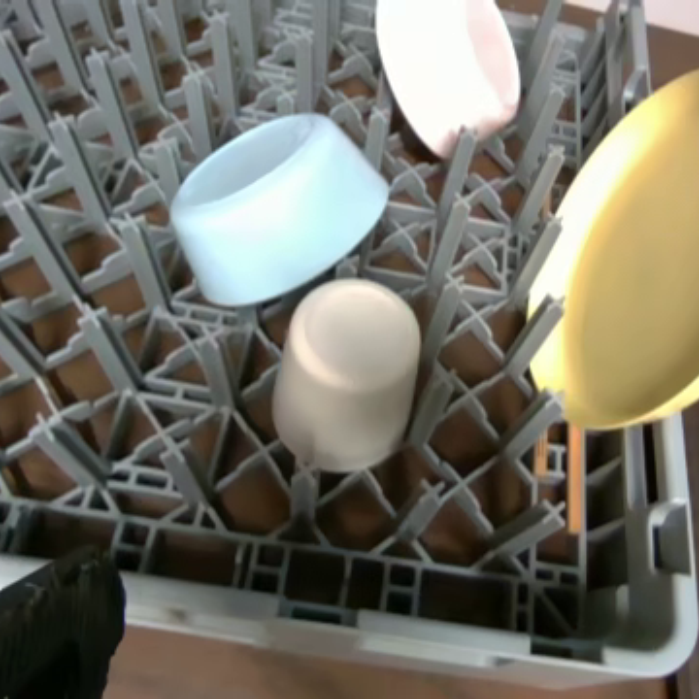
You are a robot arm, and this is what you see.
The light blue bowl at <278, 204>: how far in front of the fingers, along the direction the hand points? 21.9 centimetres.
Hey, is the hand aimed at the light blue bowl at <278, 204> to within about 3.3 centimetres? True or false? False.
